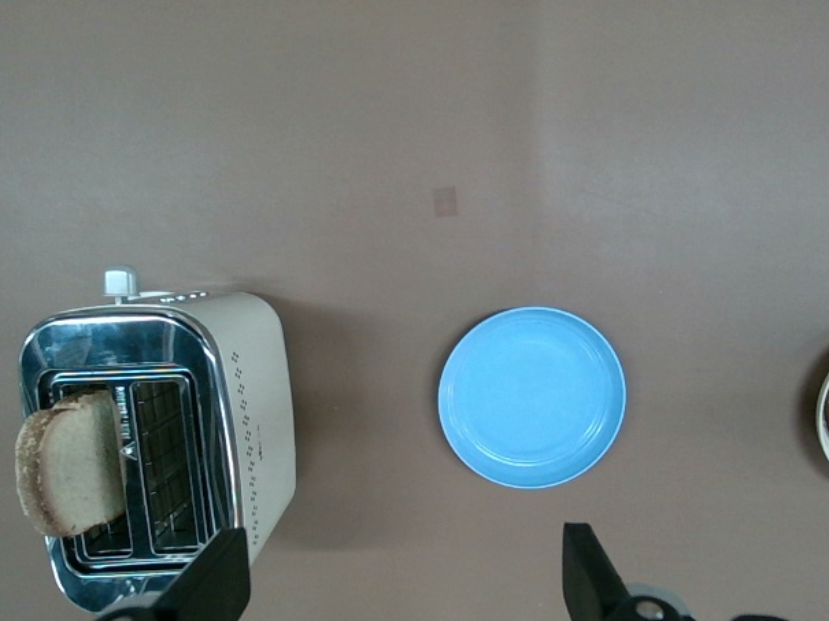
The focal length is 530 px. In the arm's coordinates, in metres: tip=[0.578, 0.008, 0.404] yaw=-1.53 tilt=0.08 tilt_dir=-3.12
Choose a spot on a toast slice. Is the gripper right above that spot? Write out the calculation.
Toast slice: pixel (67, 465)
Where the gripper would land: (433, 329)
Offset right in the image ≈ -0.257 m
Offset up in the image ≈ -0.059 m
Image right, in the arm's axes = (cos(yaw), sin(yaw)) = (cos(-1.53), sin(-1.53)) = (0.041, -0.999)
Image up, in the arm's axes = (-sin(yaw), cos(yaw)) = (0.999, 0.041)
Move = offset right × image right + offset up × image up = -0.257 × (0.041, -0.999) + (-0.059) × (0.999, 0.041) = (-0.069, 0.254) m
New position = tip + move = (0.578, 0.008) + (-0.069, 0.254) = (0.509, 0.262) m
Length of the move = √((-0.069)² + 0.254²) = 0.263 m
Lined up (within 0.02 m)? 0.263 ≥ 0.02, so no
